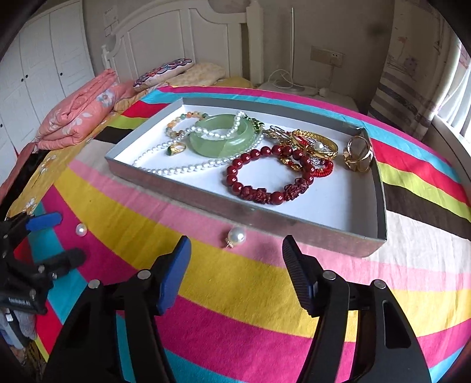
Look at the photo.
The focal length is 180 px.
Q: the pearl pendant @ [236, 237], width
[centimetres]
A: 1.3 centimetres
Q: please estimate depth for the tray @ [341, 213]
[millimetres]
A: 144 millimetres
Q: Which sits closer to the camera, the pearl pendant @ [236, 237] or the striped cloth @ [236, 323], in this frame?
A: The striped cloth
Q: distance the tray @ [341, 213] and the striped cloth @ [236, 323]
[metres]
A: 0.125 metres
